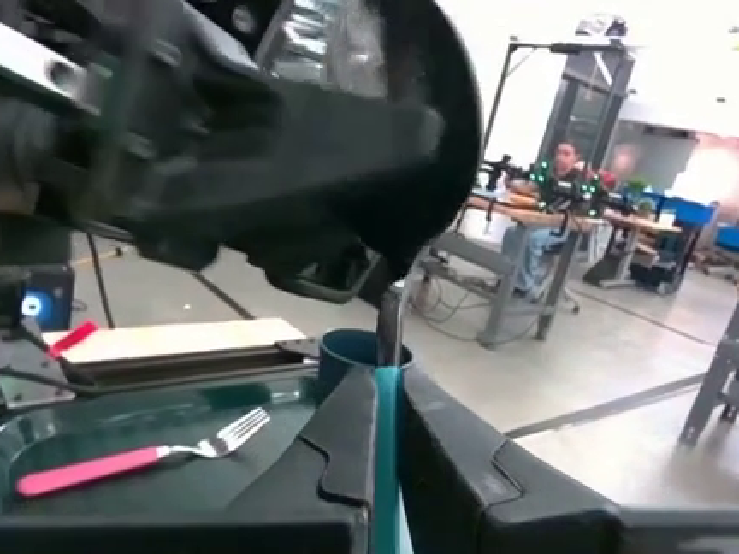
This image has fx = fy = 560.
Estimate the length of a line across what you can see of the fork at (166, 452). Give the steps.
True span ≈ 20.7 cm
Opposite edges: (22, 495), (265, 424)
Apparent span = √((265 - 22)² + (495 - 424)²) = 253 px
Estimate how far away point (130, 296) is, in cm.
325.0
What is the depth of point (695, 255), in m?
6.096
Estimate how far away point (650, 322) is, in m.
4.819
